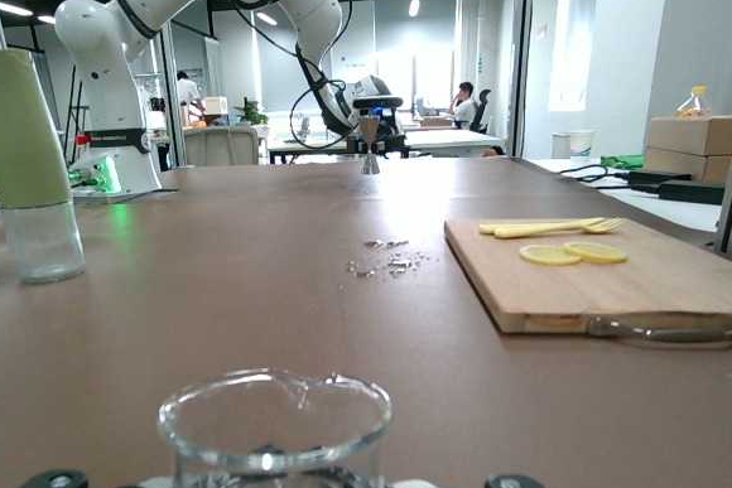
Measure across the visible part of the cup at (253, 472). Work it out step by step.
Real size ≈ 5.2 cm
Edge pixels: (174, 472), (379, 472)
Size in pixels = 379 - 174 = 205 px
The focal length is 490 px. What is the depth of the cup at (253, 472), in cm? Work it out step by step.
Distance = focal length · real size / size in pixels = 490 · 5.2 / 205 = 12.4 cm
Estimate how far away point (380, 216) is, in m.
0.797
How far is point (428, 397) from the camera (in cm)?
28.9
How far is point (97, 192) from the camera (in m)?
1.045
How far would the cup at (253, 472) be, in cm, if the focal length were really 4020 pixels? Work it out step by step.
Distance = focal length · real size / size in pixels = 4020 · 5.2 / 205 = 102.0 cm
